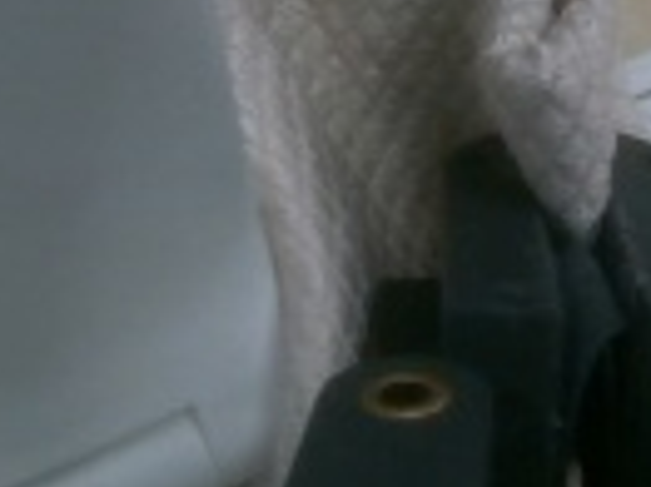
From the lens, the spot at pixel (519, 280) is about 0.078 m away.
In camera coordinates, the spot at pixel (320, 429) has a depth of 0.067 m.
The depth of the spot at pixel (405, 67) is 0.097 m.
The depth of the spot at pixel (598, 295) is 0.083 m.
The Euclidean distance from the spot at pixel (519, 280) to the spot at pixel (489, 96) measures 0.018 m.
Taking depth into account, the spot at pixel (424, 310) and the spot at pixel (320, 429) are 0.021 m apart.
Seen from the camera, the spot at pixel (489, 96) lies at a depth of 0.088 m.
From the viewpoint of this photo, the spot at pixel (350, 37) is 0.098 m away.
